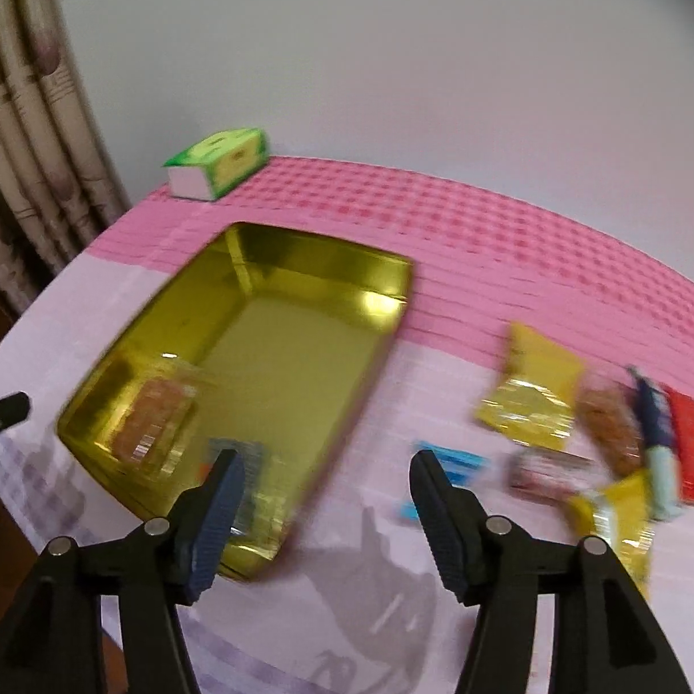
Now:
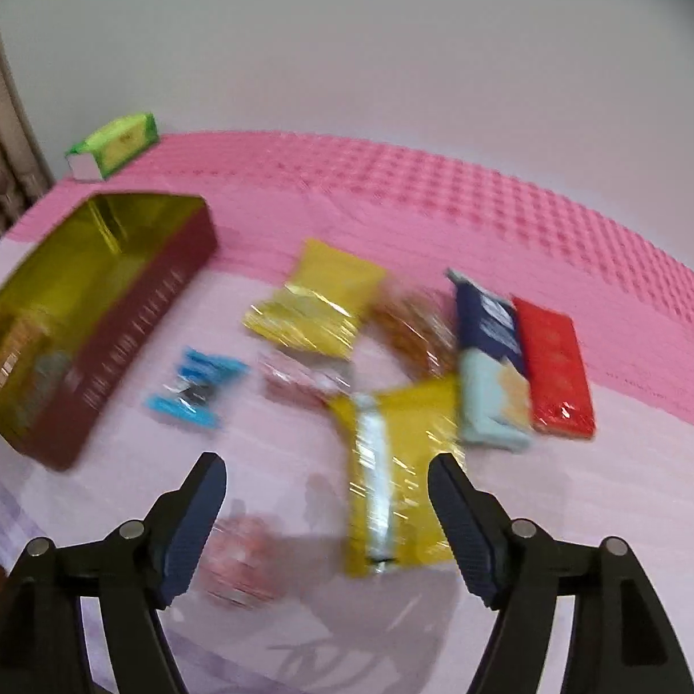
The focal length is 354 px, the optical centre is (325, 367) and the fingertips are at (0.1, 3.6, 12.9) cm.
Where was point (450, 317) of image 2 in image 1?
[633, 410]
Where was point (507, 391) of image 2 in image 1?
[674, 476]
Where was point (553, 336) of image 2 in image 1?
[689, 421]
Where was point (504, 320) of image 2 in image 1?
[667, 412]
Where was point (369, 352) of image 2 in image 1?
[579, 444]
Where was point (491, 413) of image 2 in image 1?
[670, 497]
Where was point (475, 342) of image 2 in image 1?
[657, 437]
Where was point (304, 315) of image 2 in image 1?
[530, 409]
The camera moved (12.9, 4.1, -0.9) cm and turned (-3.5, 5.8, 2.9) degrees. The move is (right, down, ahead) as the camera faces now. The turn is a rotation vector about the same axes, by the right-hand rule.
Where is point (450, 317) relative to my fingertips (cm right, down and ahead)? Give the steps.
Match in image 1: (633, 410)
Lens distortion: too large to triangulate
Depth ≈ 21.9 cm
Right of the camera ≈ 8.2 cm
Down from the camera ≈ -3.2 cm
Offset = (right, down, depth) - fingertips = (8.2, -3.2, 21.9) - (0.1, 3.6, 12.9) = (8.1, -6.8, 9.0) cm
Would the fingertips close on that exact spot? no
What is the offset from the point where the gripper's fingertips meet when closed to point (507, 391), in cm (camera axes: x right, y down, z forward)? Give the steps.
Match in image 1: (674, 476)
Lens distortion: too large to triangulate
Depth ≈ 18.2 cm
Right of the camera ≈ 10.4 cm
Down from the camera ≈ 1.4 cm
Offset = (right, down, depth) - fingertips = (10.4, 1.4, 18.2) - (0.1, 3.6, 12.9) = (10.3, -2.2, 5.3) cm
Would the fingertips close on that exact spot? no
